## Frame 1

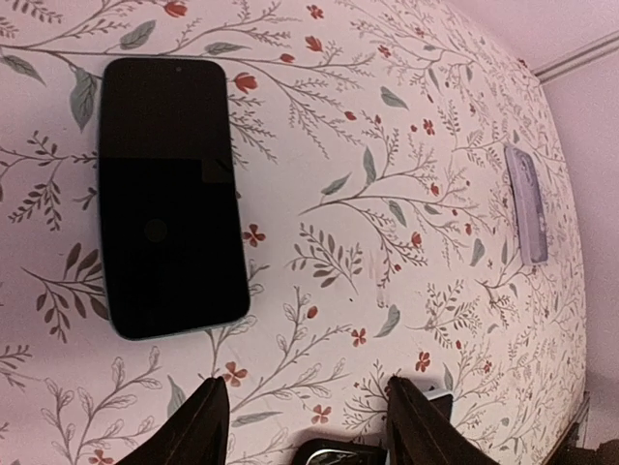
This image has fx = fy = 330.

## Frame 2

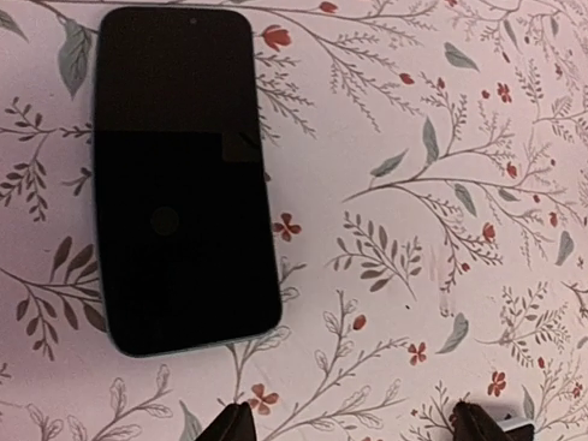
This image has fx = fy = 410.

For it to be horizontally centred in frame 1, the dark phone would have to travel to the right.
